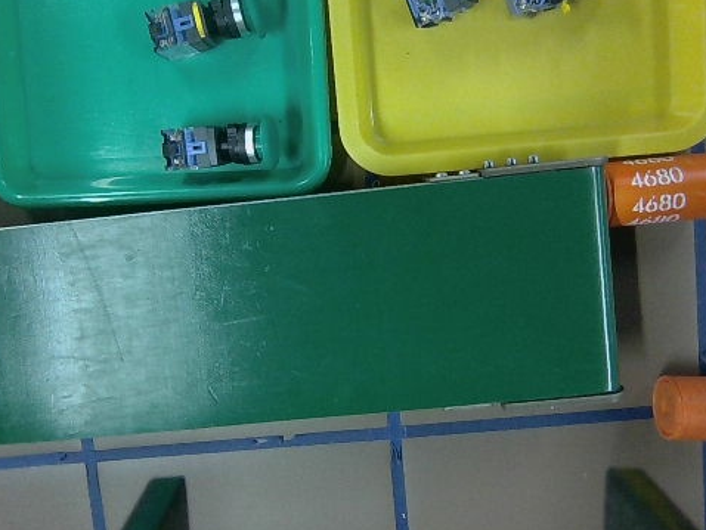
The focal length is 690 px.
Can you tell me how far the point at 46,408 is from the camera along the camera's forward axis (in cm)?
47.2

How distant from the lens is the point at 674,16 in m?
0.48

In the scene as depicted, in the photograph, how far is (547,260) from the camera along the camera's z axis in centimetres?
44.6

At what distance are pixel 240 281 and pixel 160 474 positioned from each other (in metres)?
0.20

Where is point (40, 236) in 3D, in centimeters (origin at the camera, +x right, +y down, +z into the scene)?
(-20.9, -1.9, 45.6)

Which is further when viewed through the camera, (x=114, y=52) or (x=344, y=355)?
(x=114, y=52)

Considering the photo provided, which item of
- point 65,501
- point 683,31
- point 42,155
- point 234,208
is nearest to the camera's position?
point 234,208

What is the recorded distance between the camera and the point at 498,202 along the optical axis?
17.35 inches

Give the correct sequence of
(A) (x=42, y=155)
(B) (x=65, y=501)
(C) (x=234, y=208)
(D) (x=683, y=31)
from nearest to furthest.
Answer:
(C) (x=234, y=208) → (D) (x=683, y=31) → (A) (x=42, y=155) → (B) (x=65, y=501)

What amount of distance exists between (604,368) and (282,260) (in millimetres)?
222

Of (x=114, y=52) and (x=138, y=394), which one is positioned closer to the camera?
(x=138, y=394)

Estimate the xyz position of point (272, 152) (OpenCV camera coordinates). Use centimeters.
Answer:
(-5.7, -8.0, 48.3)

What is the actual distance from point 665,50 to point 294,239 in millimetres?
296

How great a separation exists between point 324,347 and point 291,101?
0.607ft

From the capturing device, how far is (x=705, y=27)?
461mm

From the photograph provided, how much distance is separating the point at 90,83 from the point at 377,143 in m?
0.22

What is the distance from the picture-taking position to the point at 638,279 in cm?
51.7

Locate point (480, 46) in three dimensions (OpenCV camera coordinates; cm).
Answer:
(9.3, -15.9, 49.7)

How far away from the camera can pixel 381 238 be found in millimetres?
446

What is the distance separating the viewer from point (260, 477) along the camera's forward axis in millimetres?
549

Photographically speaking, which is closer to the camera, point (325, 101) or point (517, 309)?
point (517, 309)

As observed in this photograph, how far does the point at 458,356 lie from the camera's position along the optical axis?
1.493ft

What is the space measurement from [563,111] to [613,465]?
0.27 meters
